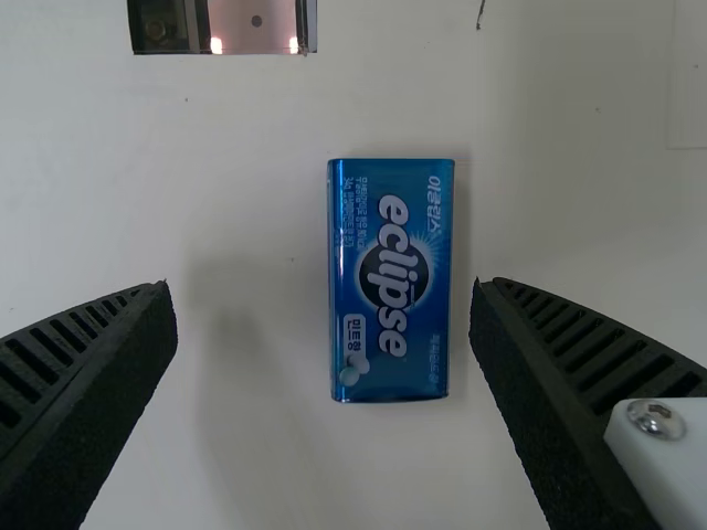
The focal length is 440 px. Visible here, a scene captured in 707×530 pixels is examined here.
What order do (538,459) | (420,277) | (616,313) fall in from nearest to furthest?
(538,459) < (420,277) < (616,313)

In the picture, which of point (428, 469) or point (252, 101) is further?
point (428, 469)

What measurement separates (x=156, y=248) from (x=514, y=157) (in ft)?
0.41

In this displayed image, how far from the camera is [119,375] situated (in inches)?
3.35

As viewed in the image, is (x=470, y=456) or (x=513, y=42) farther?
(x=470, y=456)

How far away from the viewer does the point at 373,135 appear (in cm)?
14.6

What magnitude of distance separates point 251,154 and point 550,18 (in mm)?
108

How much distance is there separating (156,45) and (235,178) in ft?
0.16

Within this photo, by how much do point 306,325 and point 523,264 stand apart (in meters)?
0.08

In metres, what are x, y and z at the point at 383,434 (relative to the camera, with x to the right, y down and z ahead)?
(0.011, 0.064, 0.162)

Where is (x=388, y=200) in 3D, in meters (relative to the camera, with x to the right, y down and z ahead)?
(0.010, -0.019, 0.132)

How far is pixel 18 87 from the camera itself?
13.6cm

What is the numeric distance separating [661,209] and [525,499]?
12.3 centimetres

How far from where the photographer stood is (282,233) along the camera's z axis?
0.489 ft

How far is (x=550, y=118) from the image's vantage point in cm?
14.7

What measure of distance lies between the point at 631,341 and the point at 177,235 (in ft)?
0.43

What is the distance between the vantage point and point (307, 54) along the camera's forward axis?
0.461 ft

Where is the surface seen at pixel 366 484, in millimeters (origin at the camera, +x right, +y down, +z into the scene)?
(4, 84, 164)

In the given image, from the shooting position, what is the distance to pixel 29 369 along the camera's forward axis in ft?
0.25

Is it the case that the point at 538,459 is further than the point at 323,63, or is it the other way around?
the point at 323,63

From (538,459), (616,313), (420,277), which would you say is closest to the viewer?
(538,459)

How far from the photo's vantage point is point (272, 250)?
150 millimetres

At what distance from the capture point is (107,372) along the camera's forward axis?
0.263 ft
